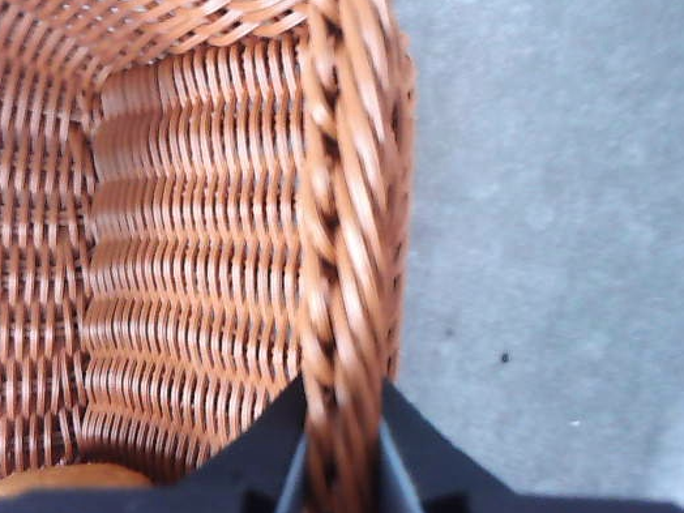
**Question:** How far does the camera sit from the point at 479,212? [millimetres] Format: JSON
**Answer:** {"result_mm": 254}

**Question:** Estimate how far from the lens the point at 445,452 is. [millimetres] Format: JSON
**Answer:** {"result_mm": 91}

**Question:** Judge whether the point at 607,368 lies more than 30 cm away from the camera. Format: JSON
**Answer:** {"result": false}

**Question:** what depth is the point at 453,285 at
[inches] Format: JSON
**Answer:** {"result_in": 10.0}

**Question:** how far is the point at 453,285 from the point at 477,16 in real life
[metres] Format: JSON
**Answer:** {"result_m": 0.125}

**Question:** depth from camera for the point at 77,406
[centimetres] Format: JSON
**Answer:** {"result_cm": 23.5}

